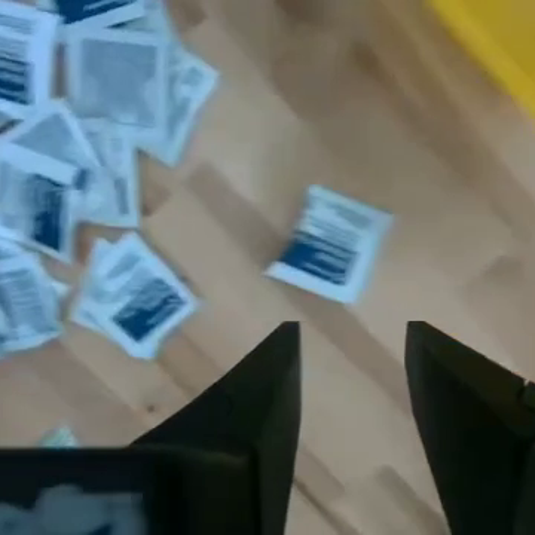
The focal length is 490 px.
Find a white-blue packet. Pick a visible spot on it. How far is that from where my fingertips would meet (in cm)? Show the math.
Where the fingertips would meet: pixel (364, 347), depth ≈ 10.9 cm
White-blue packet: pixel (326, 262), depth ≈ 24.1 cm
Forward = object depth - fingertip depth = 24.1 - 10.9 = 13.2 cm
Right of the fingertips ≈ -0.6 cm
Down from the fingertips ≈ -2.0 cm
Total distance = sqrt(forward^2 + right^2 + down^2) = sqrt(13.2^2 + (-0.6)^2 + (-2.0)^2) = 13.4 cm
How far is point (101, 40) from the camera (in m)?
0.215
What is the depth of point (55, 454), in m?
0.035
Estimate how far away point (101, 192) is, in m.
0.232
